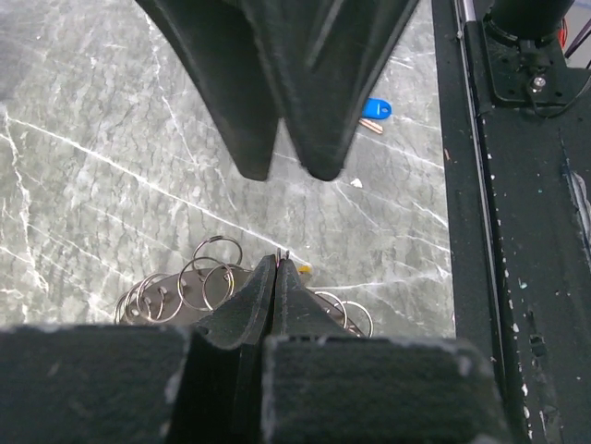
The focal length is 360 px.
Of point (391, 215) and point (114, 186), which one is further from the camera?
point (114, 186)

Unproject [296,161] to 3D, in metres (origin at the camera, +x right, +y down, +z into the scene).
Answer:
(0.002, -0.054, 0.312)

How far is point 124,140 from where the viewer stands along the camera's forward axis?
0.331m

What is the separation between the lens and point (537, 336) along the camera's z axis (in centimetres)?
24.1

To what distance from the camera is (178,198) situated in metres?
0.301

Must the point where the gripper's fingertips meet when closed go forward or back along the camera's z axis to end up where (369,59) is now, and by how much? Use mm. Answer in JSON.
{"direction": "back", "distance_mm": 32}

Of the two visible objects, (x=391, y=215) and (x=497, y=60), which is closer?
(x=391, y=215)

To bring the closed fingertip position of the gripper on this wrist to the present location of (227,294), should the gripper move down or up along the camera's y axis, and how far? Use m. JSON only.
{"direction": "down", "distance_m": 0.033}

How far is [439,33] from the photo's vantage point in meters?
0.378

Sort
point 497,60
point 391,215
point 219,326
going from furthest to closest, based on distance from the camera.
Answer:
point 497,60
point 391,215
point 219,326

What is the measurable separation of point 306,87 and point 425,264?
199 mm

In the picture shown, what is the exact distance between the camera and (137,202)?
0.301 metres

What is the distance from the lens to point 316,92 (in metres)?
0.108

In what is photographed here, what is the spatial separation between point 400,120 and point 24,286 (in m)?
0.338

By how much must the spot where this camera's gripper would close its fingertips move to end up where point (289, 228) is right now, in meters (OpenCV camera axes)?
(0.002, -0.015, 0.136)

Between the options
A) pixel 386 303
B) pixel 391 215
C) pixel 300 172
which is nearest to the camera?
pixel 386 303

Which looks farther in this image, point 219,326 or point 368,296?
point 368,296

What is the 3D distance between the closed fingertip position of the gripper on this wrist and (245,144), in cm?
5.6

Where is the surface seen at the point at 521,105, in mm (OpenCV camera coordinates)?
(204, -106, 321)

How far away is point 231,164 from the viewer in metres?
0.314

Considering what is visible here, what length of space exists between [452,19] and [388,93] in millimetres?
136

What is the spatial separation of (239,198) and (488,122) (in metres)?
0.228

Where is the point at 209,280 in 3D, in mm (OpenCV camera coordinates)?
(-64, 42, 271)

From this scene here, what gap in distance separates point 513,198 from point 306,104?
24.8 cm

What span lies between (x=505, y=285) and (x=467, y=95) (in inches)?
7.34

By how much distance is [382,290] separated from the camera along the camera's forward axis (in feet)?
0.853

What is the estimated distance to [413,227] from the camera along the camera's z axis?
11.05 inches
